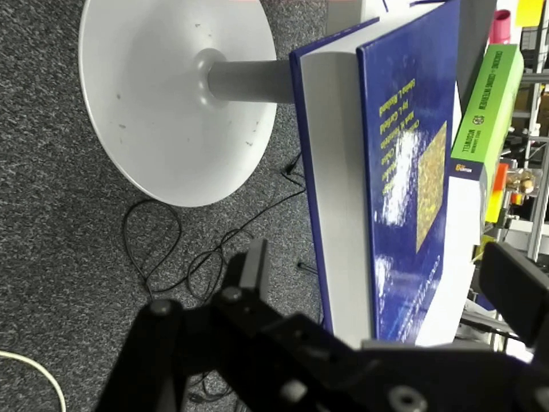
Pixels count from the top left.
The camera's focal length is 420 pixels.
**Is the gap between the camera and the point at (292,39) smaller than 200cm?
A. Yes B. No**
A

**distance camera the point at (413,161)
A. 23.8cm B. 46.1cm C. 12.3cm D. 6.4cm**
A

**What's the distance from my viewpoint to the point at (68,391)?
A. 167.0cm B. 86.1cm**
B

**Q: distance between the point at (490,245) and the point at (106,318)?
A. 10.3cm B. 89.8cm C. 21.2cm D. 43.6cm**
B

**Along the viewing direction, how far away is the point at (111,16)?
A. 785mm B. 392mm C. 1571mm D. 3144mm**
A

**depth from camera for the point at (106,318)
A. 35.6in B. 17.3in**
A

